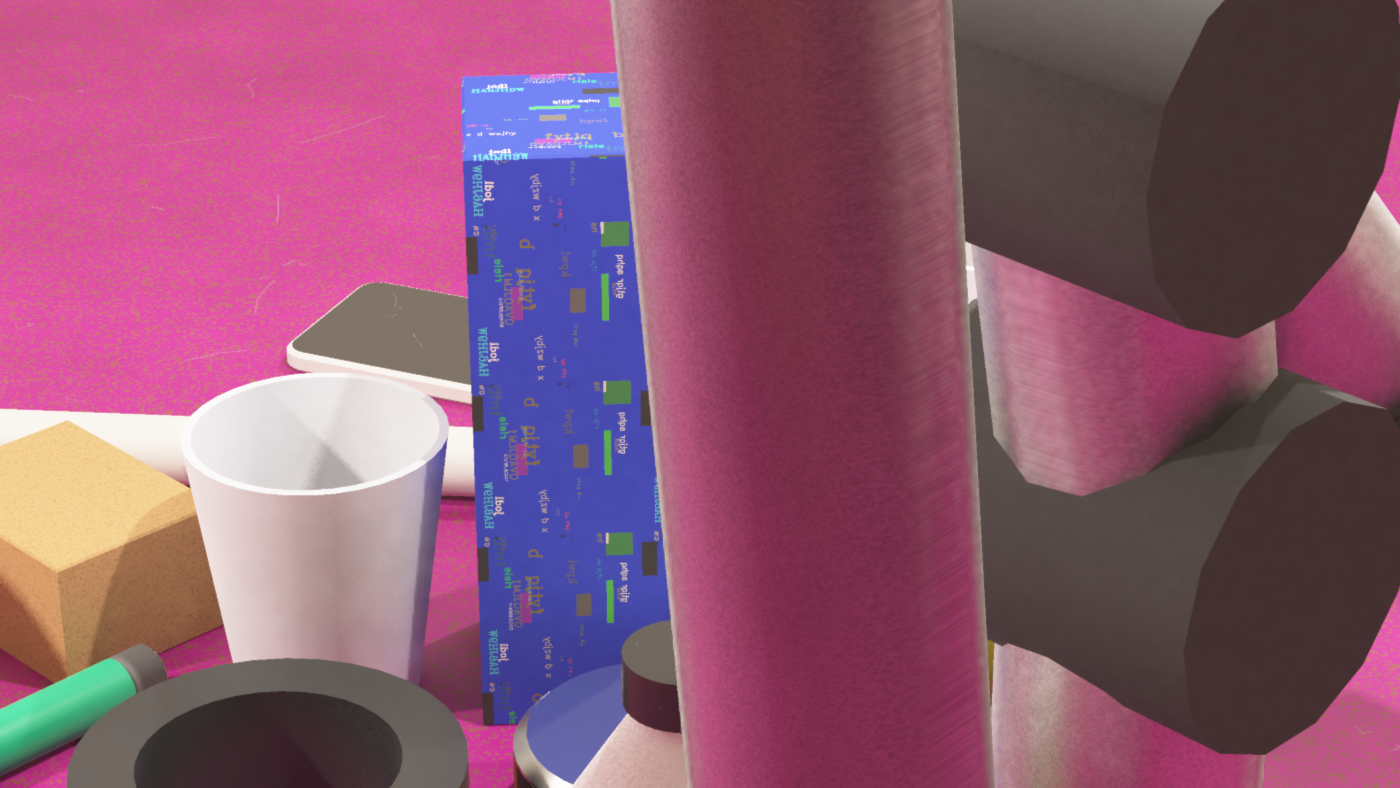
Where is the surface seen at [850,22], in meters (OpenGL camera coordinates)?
(0.022, 0.054, -0.482)

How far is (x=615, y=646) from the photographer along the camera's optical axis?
1.039 metres

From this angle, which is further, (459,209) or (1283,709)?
(459,209)

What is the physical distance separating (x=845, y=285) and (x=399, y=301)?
82.8 cm

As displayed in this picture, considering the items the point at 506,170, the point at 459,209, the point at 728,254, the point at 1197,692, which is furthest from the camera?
the point at 459,209

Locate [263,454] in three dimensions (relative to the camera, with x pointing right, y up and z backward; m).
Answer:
(-0.141, -0.019, -1.069)

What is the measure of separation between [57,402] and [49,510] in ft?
0.584

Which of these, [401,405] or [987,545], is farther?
[401,405]

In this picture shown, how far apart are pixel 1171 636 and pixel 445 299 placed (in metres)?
0.611

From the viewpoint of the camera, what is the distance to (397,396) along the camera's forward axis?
106.2cm

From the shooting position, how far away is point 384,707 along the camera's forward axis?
96.9cm

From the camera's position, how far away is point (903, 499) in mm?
514

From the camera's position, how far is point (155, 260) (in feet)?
4.488

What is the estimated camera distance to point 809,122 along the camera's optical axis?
0.486 meters

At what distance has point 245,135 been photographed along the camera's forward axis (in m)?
1.489

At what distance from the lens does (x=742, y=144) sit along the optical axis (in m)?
0.488

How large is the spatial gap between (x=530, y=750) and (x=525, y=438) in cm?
9.6
